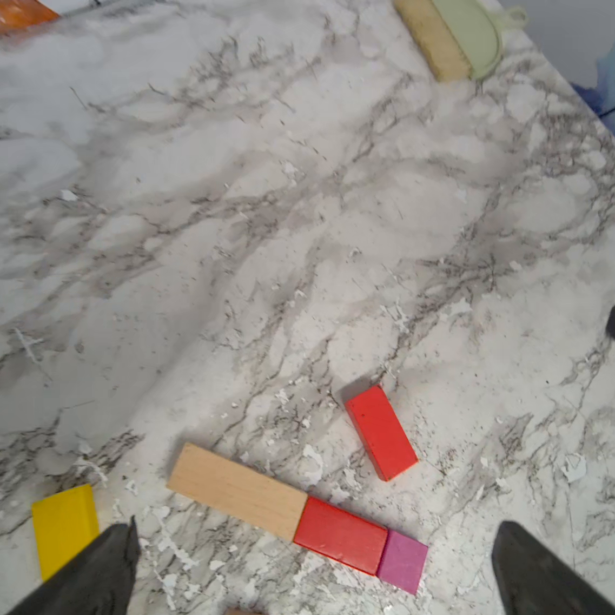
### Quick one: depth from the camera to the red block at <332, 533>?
About 10 inches.

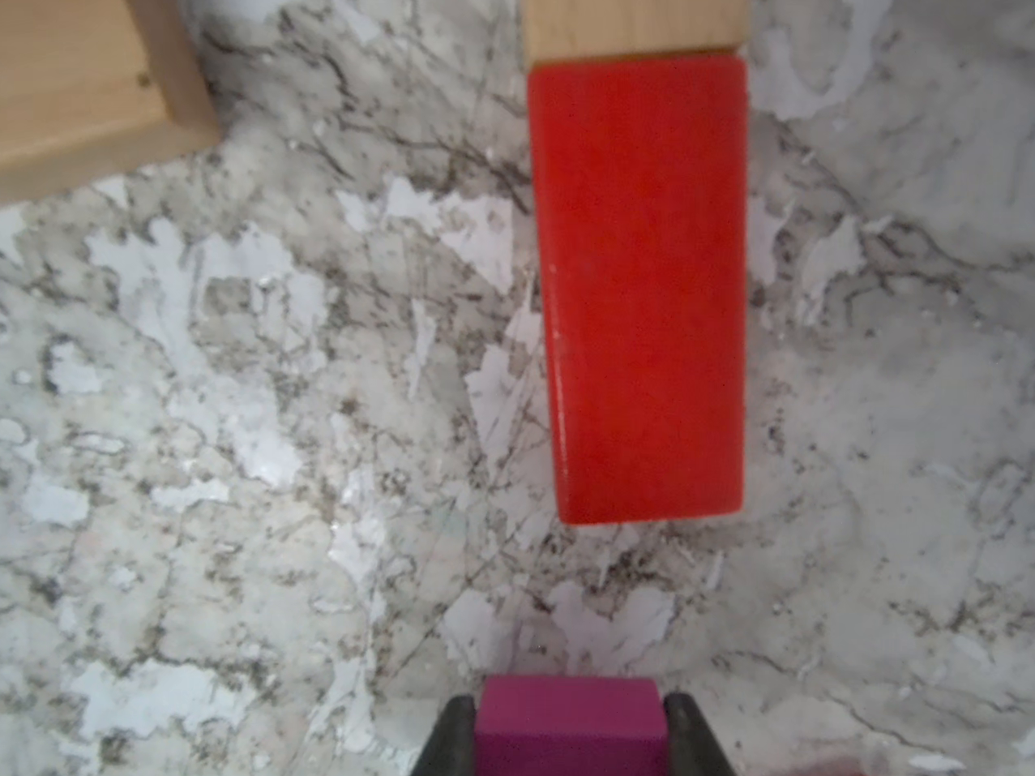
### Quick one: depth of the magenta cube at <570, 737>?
About 3 inches.

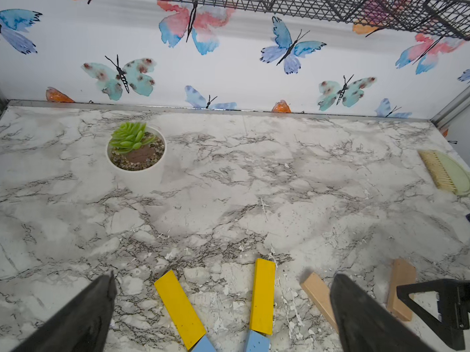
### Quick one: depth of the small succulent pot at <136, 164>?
About 14 inches.

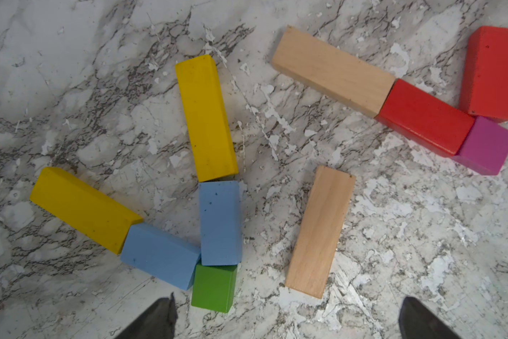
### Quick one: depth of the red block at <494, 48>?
About 7 inches.

